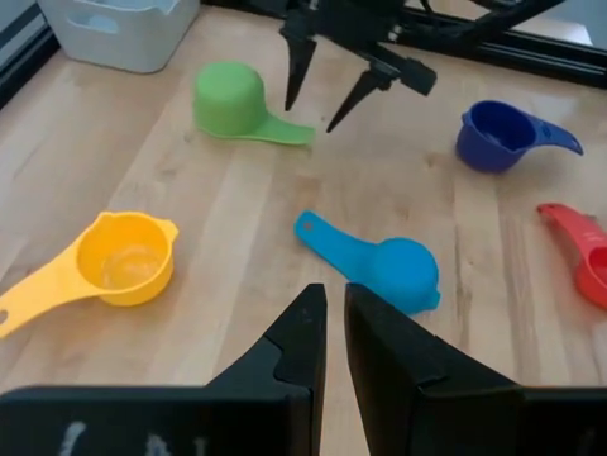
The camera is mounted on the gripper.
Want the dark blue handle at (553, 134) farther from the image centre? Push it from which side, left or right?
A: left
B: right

A

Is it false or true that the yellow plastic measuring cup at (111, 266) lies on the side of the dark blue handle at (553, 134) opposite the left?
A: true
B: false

B

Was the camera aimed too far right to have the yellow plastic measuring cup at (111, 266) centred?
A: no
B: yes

B

